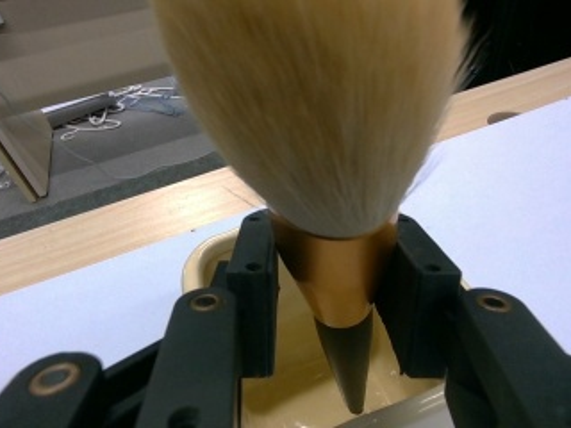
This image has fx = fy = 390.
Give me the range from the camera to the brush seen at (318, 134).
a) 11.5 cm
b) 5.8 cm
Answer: b)
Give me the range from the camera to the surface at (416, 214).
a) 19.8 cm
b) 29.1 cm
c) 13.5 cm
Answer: b)
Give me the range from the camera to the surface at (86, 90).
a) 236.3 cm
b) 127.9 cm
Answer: b)
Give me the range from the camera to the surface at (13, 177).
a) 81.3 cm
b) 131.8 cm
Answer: b)
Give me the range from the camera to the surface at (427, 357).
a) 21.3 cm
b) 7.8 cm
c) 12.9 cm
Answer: b)
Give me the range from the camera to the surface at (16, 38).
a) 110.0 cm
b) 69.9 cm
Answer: a)
